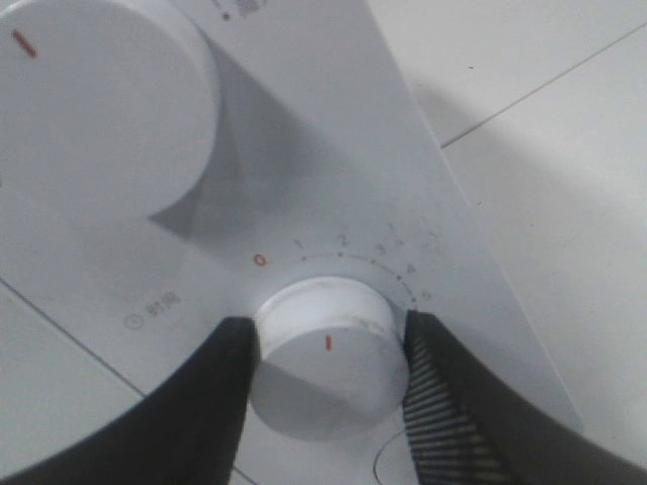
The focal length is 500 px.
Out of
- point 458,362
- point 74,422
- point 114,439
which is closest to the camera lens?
point 114,439

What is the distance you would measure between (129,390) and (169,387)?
5.2 centimetres

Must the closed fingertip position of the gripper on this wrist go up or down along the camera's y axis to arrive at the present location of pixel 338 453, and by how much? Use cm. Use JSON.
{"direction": "down", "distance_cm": 3.6}

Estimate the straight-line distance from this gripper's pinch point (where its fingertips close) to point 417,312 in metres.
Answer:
0.025

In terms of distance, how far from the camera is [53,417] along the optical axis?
0.131 meters

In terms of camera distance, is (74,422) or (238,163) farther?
(74,422)

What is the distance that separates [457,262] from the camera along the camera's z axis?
122 mm

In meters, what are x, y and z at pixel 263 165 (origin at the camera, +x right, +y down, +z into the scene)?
(-0.012, -0.012, 0.104)

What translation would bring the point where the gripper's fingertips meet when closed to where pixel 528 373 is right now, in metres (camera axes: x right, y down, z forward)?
(0.058, 0.012, 0.024)

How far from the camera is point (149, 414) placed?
7.7 centimetres

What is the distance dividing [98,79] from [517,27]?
493mm

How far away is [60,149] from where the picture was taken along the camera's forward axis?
0.081 meters

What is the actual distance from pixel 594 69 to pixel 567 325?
0.226 meters

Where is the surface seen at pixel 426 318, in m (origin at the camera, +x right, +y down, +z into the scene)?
(0.023, 0.022, 0.115)

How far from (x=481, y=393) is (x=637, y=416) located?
134 mm

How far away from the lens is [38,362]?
4.79 inches

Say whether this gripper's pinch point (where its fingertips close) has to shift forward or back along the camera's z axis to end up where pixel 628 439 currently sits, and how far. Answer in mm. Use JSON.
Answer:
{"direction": "forward", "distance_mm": 55}

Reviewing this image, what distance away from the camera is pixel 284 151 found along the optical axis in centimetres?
10.3

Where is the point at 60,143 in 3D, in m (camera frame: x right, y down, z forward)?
(-0.042, -0.012, 0.081)

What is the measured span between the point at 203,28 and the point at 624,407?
18.9cm

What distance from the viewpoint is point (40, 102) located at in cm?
7.7

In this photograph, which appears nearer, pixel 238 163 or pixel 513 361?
pixel 238 163

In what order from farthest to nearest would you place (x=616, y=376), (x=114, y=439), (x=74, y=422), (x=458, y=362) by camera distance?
(x=616, y=376) → (x=74, y=422) → (x=458, y=362) → (x=114, y=439)

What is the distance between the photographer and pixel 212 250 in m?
0.112

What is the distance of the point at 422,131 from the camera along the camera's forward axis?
10.5 cm

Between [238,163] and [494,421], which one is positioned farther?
[238,163]

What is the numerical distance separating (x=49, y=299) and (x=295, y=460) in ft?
0.268
